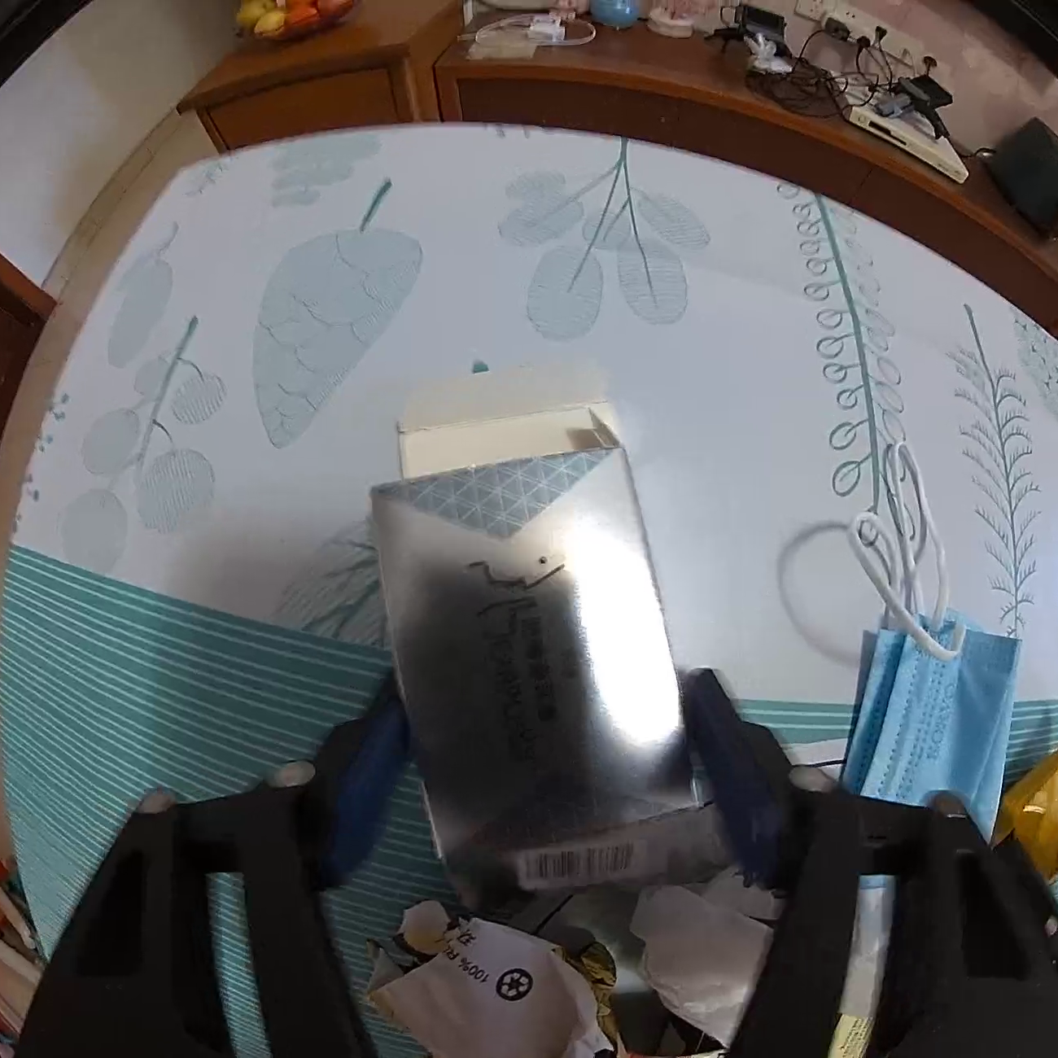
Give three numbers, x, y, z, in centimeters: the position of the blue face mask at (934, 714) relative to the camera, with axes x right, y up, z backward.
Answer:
[11.4, -4.7, -10.8]
